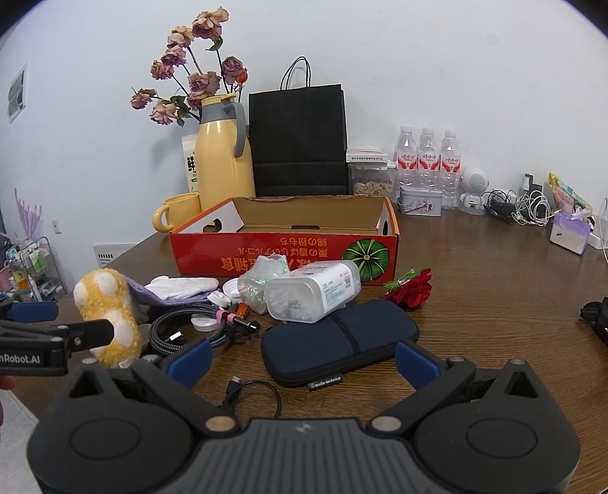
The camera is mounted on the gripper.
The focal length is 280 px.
* **camera depth of the spot at pixel (458, 128):** 63.2 centimetres
* **the spot at pixel (406, 194) depth from viewpoint:** 63.5 centimetres
* **the spot at pixel (149, 170) distance from the spot at pixel (458, 128):** 104.5 centimetres
* **the spot at pixel (215, 277) depth (from camera):** 39.9 centimetres
* **lens-to-spot at pixel (149, 170) distance:** 88.9 centimetres
